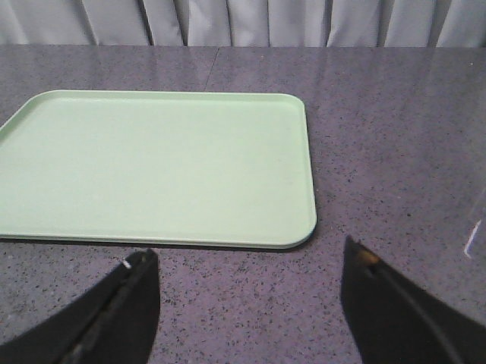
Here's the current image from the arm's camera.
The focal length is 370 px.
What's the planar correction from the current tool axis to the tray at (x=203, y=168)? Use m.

left 0.046, down 0.068

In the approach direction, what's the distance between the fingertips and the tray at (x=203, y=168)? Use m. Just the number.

0.287

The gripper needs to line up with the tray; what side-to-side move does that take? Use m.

left 0.046

